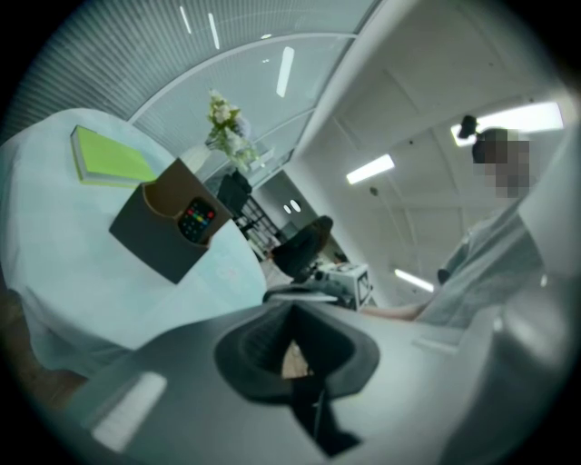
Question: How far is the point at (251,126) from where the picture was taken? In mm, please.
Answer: 1151 millimeters

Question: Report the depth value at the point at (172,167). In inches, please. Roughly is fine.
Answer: 7 inches

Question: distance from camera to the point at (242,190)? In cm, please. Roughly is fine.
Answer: 190 centimeters

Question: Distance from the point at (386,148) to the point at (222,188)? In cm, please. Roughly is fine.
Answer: 298 centimeters

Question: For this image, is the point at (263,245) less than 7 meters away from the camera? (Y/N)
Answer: Y

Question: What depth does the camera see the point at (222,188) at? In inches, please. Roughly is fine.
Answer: 60 inches

